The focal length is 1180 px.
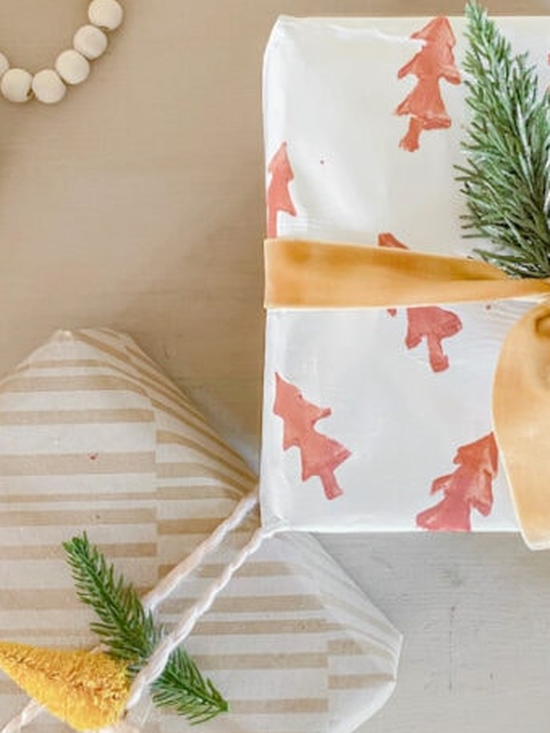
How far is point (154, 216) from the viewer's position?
0.81 meters

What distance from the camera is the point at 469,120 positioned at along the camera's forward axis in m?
0.63

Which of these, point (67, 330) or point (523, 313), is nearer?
point (523, 313)

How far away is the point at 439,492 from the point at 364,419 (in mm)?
60

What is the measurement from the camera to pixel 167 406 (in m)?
0.74

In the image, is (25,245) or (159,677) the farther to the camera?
(25,245)

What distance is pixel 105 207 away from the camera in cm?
81

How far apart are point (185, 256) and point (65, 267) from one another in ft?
0.27

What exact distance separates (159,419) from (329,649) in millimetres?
173

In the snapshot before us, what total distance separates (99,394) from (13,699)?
0.19 metres

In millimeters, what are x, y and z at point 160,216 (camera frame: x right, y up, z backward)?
(-77, 103, -812)

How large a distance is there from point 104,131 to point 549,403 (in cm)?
39

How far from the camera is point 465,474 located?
67 cm

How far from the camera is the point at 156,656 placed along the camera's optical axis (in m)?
0.69

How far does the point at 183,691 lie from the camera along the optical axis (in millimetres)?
695

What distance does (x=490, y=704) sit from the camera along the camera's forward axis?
798mm

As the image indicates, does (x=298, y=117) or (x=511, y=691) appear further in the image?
(x=511, y=691)

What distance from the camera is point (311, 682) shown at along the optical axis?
2.36ft

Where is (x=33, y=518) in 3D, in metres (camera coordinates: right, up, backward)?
(-0.14, -0.09, -0.73)

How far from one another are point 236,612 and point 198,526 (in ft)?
0.19

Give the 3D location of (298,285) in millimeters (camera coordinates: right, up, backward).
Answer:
(13, 44, -638)
